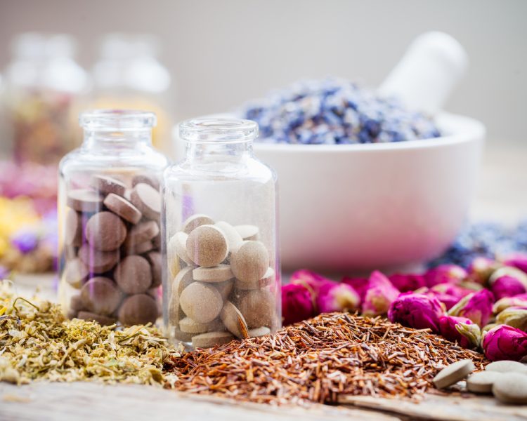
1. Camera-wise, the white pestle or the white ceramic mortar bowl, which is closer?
white ceramic mortar bowl
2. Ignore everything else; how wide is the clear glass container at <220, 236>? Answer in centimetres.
2.7
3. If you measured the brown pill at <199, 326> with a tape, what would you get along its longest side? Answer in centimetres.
1.0
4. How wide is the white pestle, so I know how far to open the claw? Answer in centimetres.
2.1
